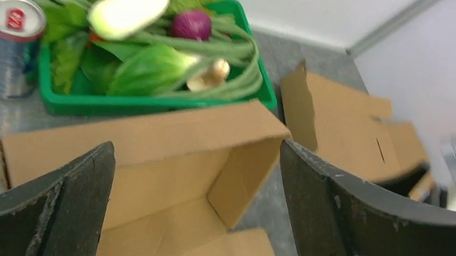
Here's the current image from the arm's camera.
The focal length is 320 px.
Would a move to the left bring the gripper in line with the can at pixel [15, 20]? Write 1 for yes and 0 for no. 1
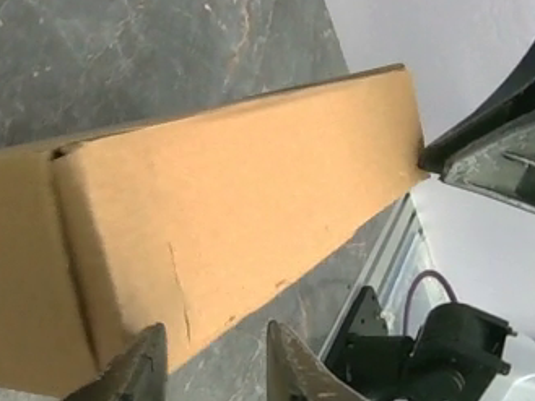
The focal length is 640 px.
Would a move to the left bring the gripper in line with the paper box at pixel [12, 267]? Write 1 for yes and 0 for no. 1
